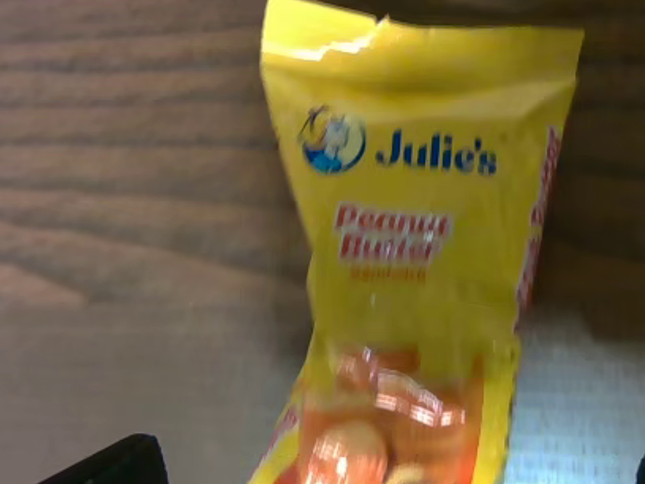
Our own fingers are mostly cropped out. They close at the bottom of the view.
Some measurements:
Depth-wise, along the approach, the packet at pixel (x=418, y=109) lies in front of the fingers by 3 centimeters.
